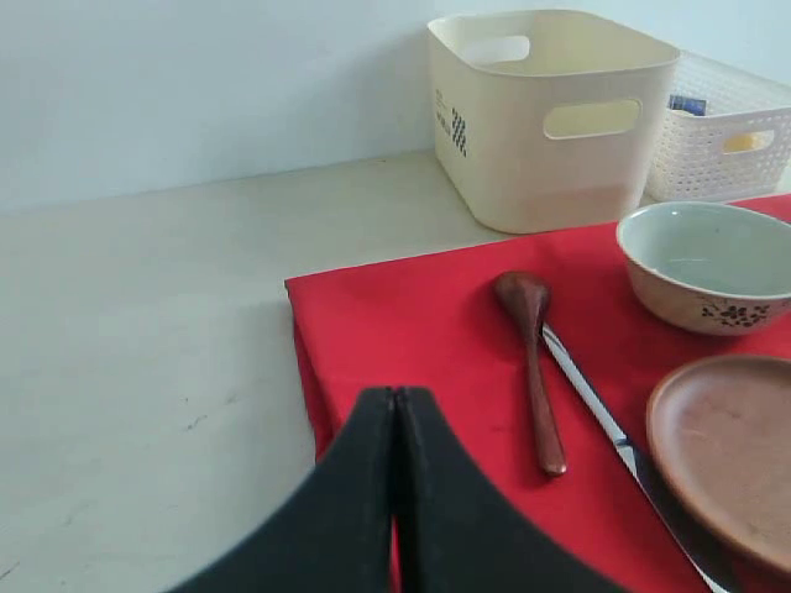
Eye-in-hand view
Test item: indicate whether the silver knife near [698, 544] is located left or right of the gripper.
right

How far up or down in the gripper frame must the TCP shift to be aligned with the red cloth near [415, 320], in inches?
4.3 down

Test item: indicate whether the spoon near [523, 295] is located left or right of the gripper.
right

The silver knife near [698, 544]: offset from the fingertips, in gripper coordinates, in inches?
5.3 to the right, then 5.5 down, then 4.5 forward

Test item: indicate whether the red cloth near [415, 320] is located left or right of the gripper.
right

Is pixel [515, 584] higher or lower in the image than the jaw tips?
Lower.

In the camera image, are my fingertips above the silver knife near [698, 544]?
Yes.

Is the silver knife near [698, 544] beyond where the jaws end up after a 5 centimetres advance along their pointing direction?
Yes.

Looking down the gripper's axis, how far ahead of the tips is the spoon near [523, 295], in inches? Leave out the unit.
11.3

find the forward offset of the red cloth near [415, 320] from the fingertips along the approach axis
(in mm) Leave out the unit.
281

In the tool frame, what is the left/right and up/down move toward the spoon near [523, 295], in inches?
3.5 to the right, then 3.7 down

